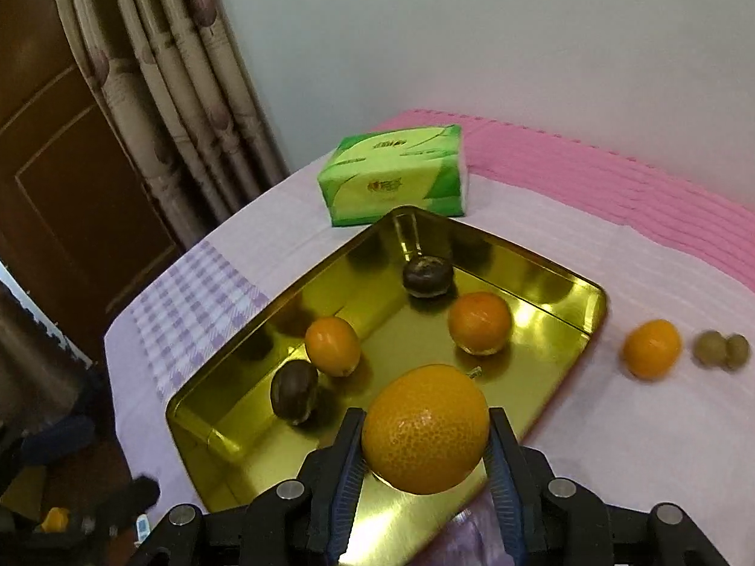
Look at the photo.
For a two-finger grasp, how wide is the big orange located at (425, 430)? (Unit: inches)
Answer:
A gripper closing on the big orange located at (425, 430) needs an opening of about 1.4 inches.
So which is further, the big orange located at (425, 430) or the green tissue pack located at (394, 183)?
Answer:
Seen from the camera, of the big orange located at (425, 430) and the green tissue pack located at (394, 183) the further one is the green tissue pack.
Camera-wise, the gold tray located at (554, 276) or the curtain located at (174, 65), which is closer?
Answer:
Between the gold tray located at (554, 276) and the curtain located at (174, 65), the one more in the foreground is the gold tray.
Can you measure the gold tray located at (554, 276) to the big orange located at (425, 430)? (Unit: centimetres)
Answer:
The vector from the gold tray located at (554, 276) to the big orange located at (425, 430) has a length of 15.5 centimetres.
